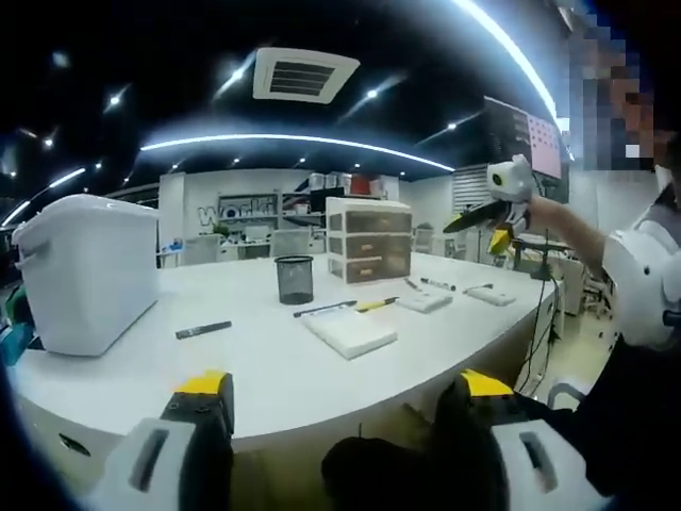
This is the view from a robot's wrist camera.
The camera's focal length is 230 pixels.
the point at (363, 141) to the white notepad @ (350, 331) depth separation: 359.7 centimeters
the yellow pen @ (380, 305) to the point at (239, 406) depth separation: 28.9 centimeters
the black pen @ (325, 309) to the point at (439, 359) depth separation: 15.1 centimeters
